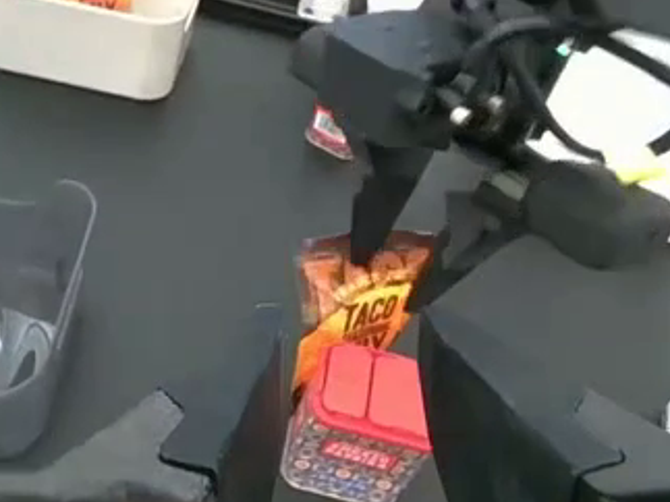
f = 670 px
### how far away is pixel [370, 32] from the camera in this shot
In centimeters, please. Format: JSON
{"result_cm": 26.2}

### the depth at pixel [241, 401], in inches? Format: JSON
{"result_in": 2.9}

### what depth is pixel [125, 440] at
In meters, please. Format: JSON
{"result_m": 0.065}

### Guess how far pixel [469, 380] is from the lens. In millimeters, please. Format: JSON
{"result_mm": 85}

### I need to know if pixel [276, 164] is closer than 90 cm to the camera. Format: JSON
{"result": true}

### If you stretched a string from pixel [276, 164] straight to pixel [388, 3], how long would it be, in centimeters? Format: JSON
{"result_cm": 21.1}

